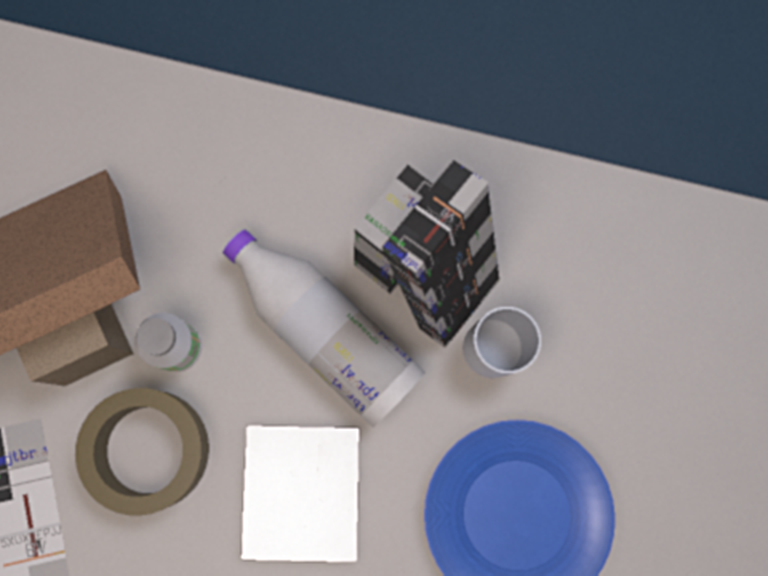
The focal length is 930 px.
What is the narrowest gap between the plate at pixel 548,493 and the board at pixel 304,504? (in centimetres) 5.8
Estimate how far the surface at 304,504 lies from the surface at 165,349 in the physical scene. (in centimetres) 19.0
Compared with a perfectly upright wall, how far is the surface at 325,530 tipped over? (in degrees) 89
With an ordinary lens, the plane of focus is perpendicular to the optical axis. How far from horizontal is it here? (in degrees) 9
